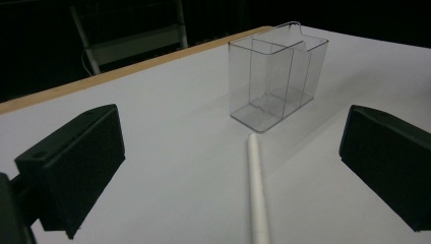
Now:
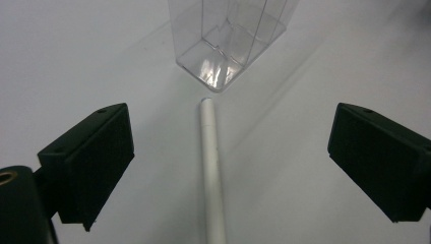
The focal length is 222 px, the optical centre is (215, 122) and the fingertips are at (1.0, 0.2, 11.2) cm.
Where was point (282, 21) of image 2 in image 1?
[306, 93]
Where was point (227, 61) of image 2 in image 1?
[267, 115]
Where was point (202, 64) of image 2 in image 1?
[249, 116]
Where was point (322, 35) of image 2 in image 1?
[344, 103]
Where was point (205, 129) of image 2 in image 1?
[251, 151]
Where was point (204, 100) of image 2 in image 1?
[251, 134]
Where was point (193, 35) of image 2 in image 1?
[243, 101]
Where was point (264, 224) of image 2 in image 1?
[304, 229]
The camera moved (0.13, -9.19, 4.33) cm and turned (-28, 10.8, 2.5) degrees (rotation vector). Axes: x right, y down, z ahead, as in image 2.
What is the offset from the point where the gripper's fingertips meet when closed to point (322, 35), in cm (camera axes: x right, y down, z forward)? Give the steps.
Match in image 1: (344, 103)
Lens distortion: small
Without the rotation = (344, 103) rotated by (28, -10.8, -2.5) degrees = (306, -19)
Shift in y = -19 − 35 = -54 px
Pixels from centre = -19 − 122 = -141 px
Depth = (focal length × move down − pixels from centre × move ahead) ÷ shift = (222 × (-9.19) − (-141) × 4.33) ÷ (-54) = (-2040.18 − (-610.53)) ÷ (-54) = -1429.65 ÷ (-54) = 26.5 cm
Right of the camera ≈ 12.9 cm
Down from the camera ≈ -10.5 cm
Offset = (right, down, depth) − fingertips = (12.9, -10.5, 26.5) − (1.0, 0.2, 11.2) = (11.9, -10.7, 15.3) cm
Is that point where the fingertips would close? no
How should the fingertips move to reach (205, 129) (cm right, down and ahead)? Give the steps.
Match in image 1: (251, 151)
Lens distortion: small
Without the rotation = (251, 151) rotated by (28, -10.8, -2.5) degrees = (208, 38)
Shift in y = 38 − 129 = -91 px
Pixels from centre = 38 − 122 = -84 px
Depth = (focal length × move down − pixels from centre × move ahead) ÷ shift = (222 × (-9.19) − (-84) × 4.33) ÷ (-91) = (-2040.18 − (-363.72)) ÷ (-91) = -1676.46 ÷ (-91) = 18.4 cm
Right of the camera = (x − centre x) × depth ÷ focal length = (205 − 215) × 18.4 ÷ 222 = -0.8 cm
Down from the camera = (y − centre y) × depth ÷ focal length = (129 − 122) × 18.4 ÷ 222 = 0.6 cm
Offset = (right, down, depth) − fingertips = (-0.8, 0.6, 18.4) − (1.0, 0.2, 11.2) = (-1.8, 0.4, 7.2) cm
Is that point where the fingertips would close? no
